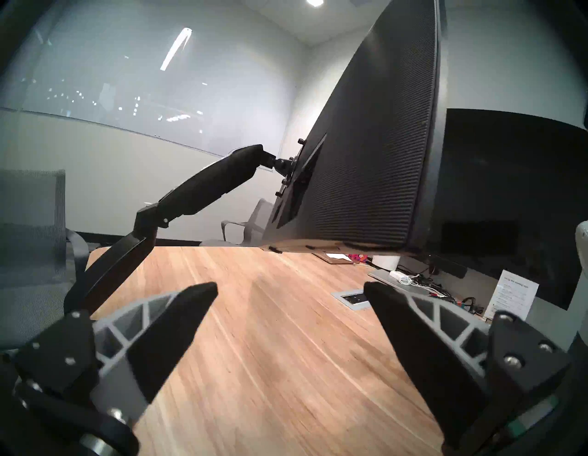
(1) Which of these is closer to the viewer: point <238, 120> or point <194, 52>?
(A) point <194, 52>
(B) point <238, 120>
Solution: A
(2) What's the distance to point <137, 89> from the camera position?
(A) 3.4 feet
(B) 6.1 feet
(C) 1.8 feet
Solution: B
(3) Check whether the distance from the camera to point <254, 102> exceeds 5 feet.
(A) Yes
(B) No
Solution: A
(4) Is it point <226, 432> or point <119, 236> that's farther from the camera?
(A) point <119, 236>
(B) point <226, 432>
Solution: A
